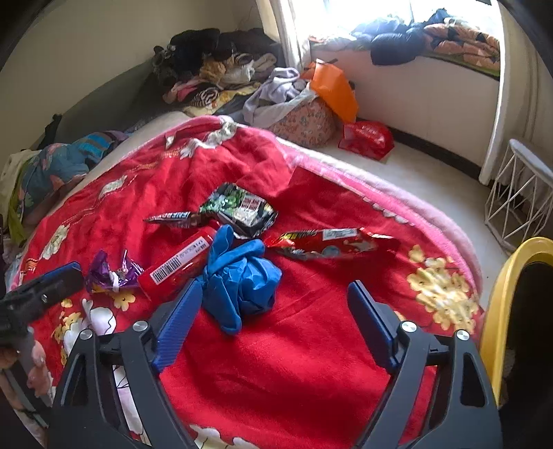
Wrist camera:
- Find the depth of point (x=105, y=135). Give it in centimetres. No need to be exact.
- around 102 cm
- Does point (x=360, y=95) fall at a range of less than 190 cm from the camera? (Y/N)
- Y
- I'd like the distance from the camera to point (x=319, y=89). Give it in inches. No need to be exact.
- around 41 in
